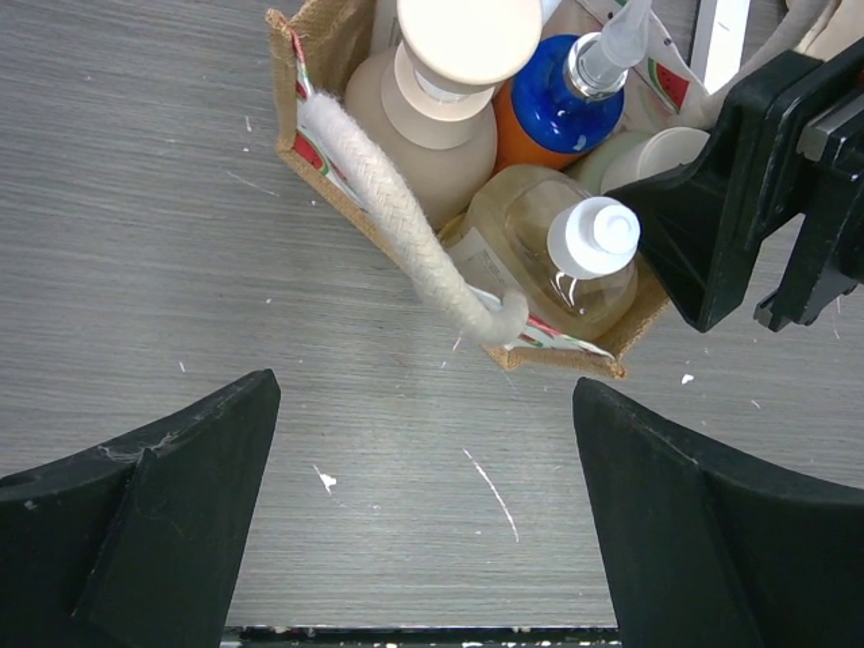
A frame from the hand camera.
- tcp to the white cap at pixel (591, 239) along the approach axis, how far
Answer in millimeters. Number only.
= 68
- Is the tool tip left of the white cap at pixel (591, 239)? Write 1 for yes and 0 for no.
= 1
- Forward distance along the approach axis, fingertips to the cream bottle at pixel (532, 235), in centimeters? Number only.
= 9
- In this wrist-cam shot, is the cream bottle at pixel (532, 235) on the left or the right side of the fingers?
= right
